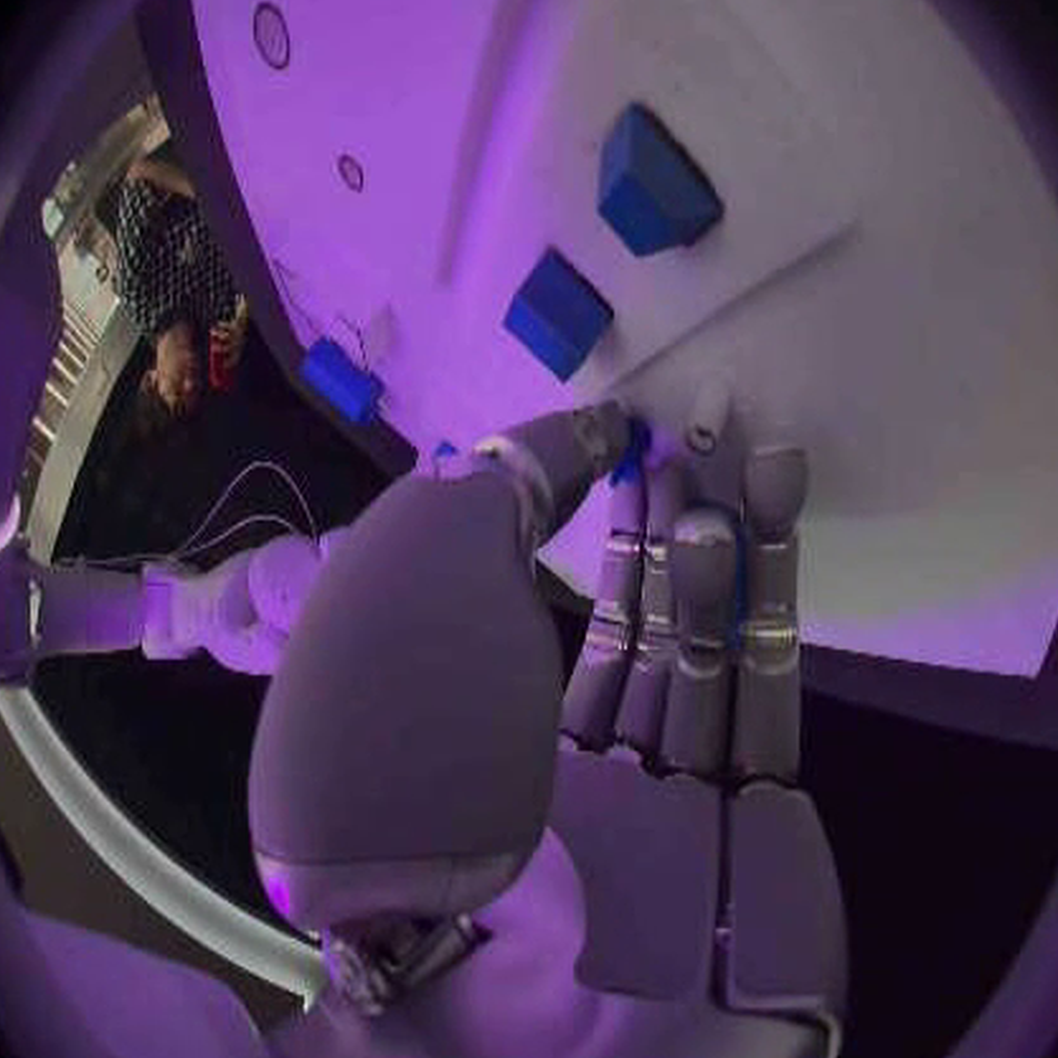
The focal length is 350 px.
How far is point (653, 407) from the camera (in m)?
0.111
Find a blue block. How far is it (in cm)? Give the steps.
Location: (556, 313)
Edge pixels: (524, 282), (590, 348)
Span in pixels = √((590 - 524)² + (348 - 282)²) = 93 px
Physical span ≈ 2.1 cm
Distance = focal length · physical span / span in pixels = 350 · 2.1 / 93 = 7.9 cm
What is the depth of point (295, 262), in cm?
12.8
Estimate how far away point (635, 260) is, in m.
0.068
